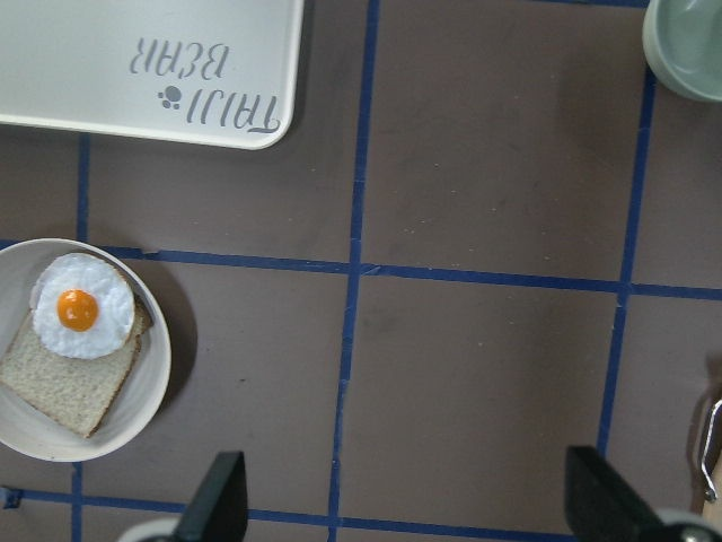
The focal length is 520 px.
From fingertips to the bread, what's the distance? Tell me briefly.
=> The distance from the fingertips to the bread is 41.4 cm.
